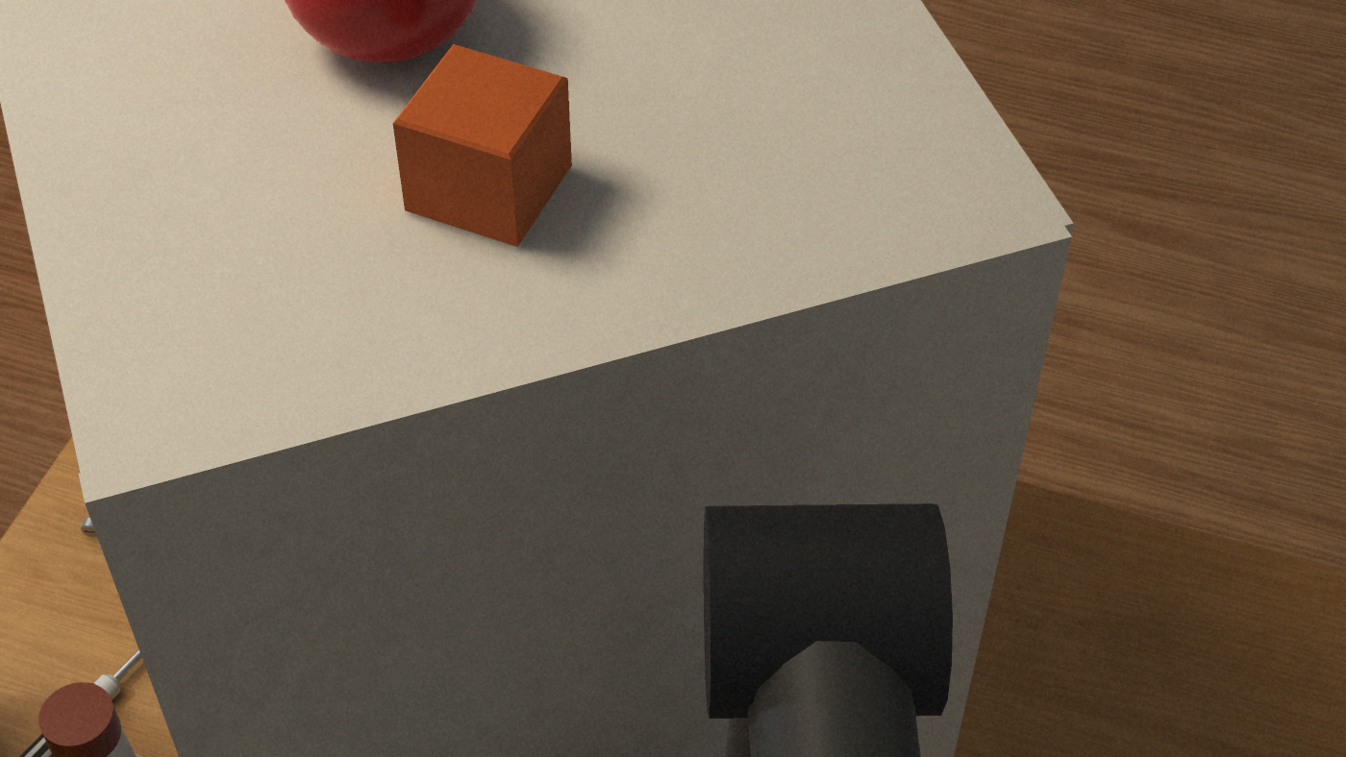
How far is the spot at (967, 51) from where the picture was taken? In inches, please. 98.2 inches from the camera.
the depth at the block located at (484, 144)? In inches, please. Somewhere near 23.4 inches.
For this photo, is the spot at (250, 126) or the spot at (1094, 399) closer to the camera? The spot at (250, 126) is closer to the camera.
what depth is the spot at (1318, 445) at
In inches, please. Roughly 82.4 inches.
